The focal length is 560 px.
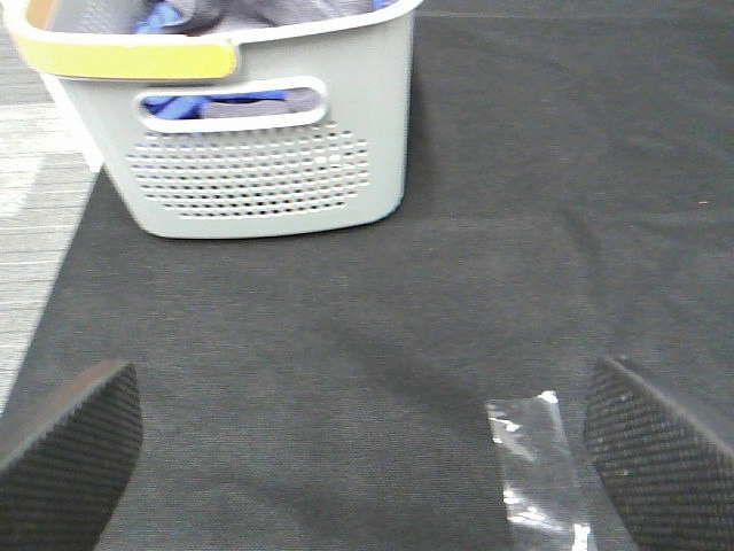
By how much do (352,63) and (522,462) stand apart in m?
0.266

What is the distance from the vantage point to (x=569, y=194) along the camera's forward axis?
499mm

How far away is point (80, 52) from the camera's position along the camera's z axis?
1.078ft

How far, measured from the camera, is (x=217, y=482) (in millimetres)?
350

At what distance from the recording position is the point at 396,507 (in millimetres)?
336

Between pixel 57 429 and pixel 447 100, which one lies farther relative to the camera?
pixel 447 100

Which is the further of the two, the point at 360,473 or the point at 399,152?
the point at 399,152

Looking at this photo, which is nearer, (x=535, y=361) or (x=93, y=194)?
(x=535, y=361)

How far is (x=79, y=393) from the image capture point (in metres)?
0.099

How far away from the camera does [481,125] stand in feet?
1.862

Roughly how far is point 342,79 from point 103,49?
13.9 cm

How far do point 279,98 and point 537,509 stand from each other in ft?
0.977

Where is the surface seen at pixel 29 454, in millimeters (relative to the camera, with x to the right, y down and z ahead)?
(-48, 29, 82)

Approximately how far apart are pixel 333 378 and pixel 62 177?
1.564 meters

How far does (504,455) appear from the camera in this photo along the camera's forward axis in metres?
0.353

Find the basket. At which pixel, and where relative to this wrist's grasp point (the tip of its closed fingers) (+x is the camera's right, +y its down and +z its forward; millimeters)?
(254,172), offset (-81, -88, 293)

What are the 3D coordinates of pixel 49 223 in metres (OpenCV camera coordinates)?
(-0.849, -0.073, 1.541)

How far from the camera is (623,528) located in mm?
323
